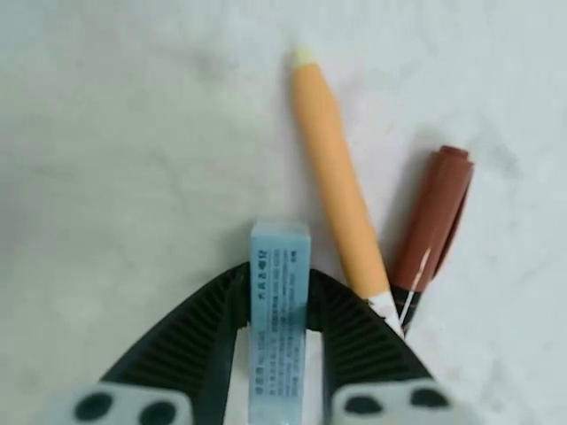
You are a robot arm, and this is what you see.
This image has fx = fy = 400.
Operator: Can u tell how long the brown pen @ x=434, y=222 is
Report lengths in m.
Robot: 0.057
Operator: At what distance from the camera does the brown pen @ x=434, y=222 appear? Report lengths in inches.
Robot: 5.0
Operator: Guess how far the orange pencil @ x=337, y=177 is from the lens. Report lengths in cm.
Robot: 12.4
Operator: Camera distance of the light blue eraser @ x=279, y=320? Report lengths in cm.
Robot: 12.0
